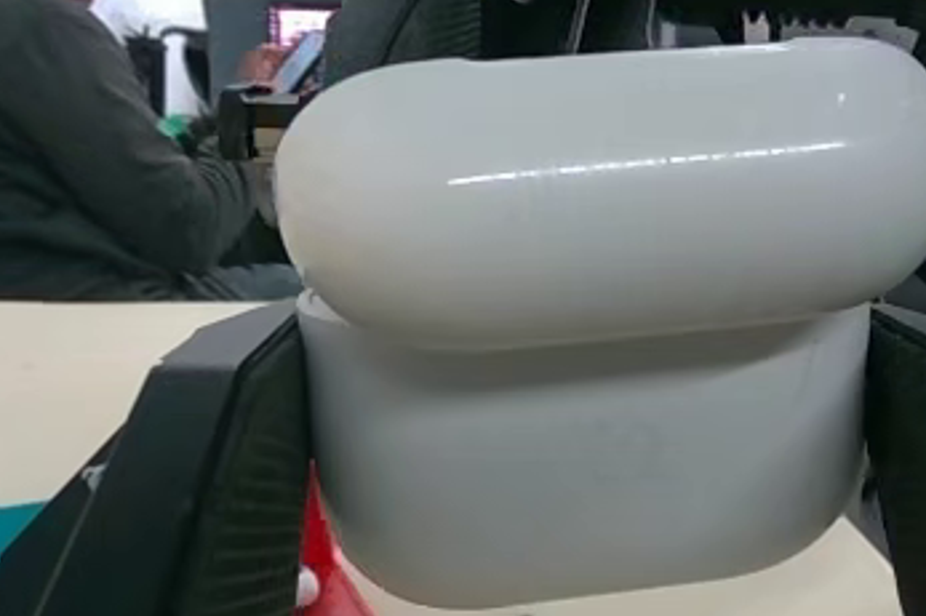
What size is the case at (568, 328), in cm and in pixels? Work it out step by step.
Real size ≈ 4.9 cm
Opposite edges: (305, 343), (867, 311)
Apparent size = √((867 - 305)² + (343 - 311)²) = 563 px
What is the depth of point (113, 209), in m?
0.97
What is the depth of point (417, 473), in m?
0.09
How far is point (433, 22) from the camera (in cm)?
15.7
